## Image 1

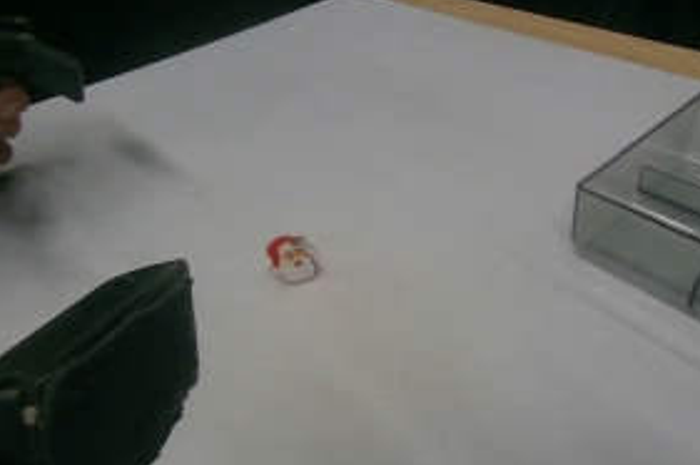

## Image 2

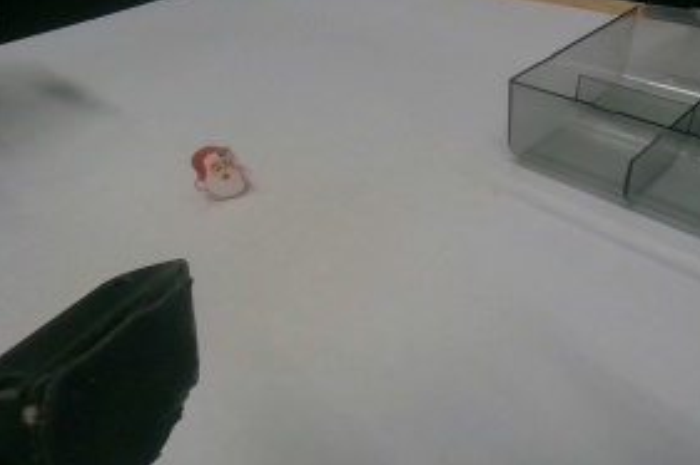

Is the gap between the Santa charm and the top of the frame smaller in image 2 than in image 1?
yes

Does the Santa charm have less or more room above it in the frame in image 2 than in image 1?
less

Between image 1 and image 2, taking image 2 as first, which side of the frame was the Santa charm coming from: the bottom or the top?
the top

